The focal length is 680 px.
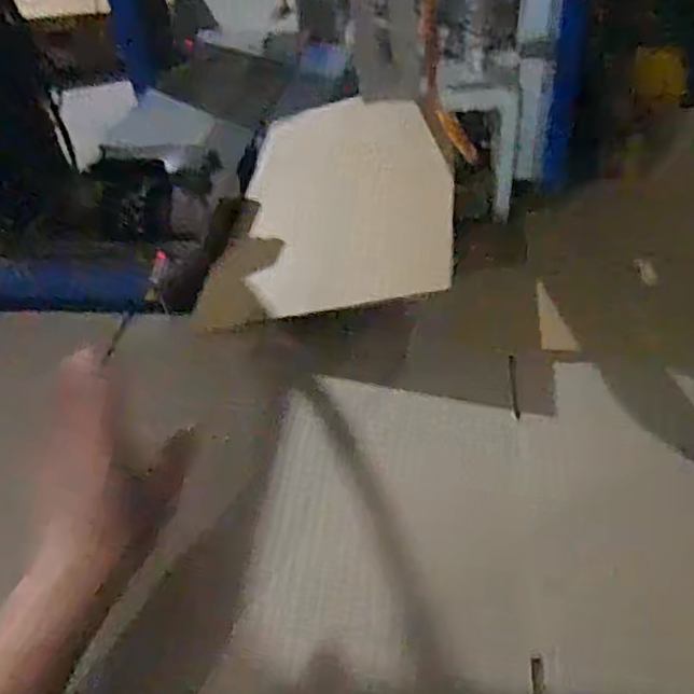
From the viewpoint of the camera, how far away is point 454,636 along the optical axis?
387 millimetres

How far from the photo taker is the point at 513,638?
383 mm

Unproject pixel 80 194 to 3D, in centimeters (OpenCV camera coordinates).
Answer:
(-32.4, -18.5, 82.5)

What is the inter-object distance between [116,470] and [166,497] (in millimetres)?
35

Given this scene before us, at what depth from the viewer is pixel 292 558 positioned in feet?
1.408

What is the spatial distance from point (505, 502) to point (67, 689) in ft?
0.912

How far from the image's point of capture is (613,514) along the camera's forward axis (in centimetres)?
42.9

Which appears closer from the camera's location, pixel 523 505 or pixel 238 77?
pixel 523 505

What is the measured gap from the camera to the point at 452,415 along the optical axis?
0.508m

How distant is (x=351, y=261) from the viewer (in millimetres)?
606

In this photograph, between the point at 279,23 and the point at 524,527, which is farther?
the point at 279,23

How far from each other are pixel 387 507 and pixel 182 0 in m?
0.791

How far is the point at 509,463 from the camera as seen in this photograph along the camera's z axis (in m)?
0.474

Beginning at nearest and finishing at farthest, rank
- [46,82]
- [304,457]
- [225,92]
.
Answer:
1. [304,457]
2. [46,82]
3. [225,92]

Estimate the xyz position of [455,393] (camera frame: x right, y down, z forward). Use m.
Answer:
(0.084, 0.036, 0.527)

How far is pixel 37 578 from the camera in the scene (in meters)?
0.339

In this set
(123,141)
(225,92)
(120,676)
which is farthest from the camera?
(225,92)

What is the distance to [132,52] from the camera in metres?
0.910

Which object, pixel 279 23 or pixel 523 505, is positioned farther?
pixel 279 23

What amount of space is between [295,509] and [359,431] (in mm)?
76

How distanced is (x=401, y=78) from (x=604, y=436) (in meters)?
0.305

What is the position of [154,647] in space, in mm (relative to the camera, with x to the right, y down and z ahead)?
(-105, 165, 372)
